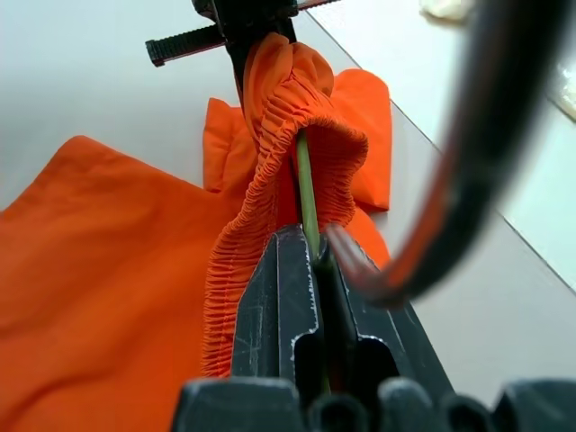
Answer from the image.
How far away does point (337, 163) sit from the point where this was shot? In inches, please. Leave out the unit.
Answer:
5.1
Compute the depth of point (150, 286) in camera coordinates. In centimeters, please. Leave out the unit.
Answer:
21.1
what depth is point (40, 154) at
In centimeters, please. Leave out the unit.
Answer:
27.7
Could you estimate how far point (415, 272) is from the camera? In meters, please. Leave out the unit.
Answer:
0.072
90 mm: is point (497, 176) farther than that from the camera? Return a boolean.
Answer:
false
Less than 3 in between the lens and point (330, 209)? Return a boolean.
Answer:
false
